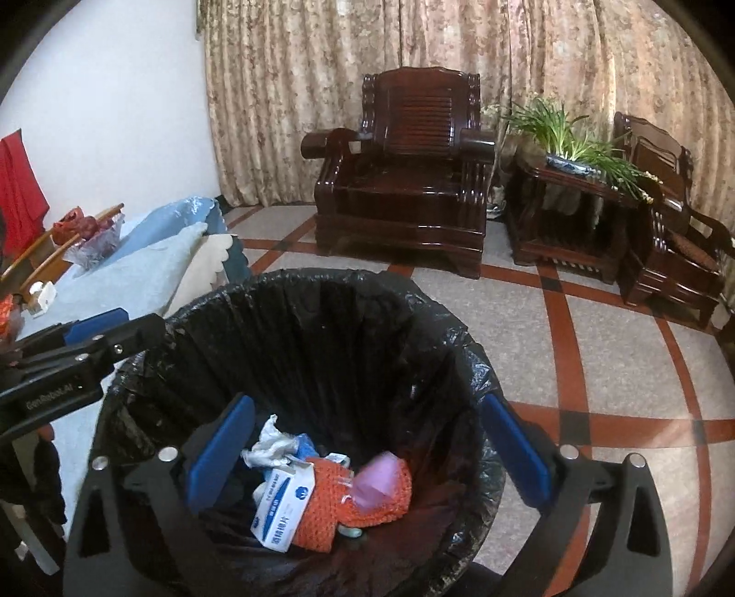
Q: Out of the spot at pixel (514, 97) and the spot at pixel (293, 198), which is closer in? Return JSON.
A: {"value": "spot at pixel (514, 97)"}
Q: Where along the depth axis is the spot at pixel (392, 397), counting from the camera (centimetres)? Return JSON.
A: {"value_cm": 27.0}
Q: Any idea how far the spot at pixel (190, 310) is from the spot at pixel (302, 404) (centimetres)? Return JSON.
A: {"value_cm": 18.8}
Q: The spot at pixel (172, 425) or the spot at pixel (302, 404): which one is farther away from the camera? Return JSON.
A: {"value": "spot at pixel (302, 404)"}
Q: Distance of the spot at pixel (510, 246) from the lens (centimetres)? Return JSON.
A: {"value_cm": 137.8}
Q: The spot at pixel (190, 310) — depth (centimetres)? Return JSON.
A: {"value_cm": 26.2}
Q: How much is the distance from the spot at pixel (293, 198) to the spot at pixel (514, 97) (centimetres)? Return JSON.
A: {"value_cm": 184.9}
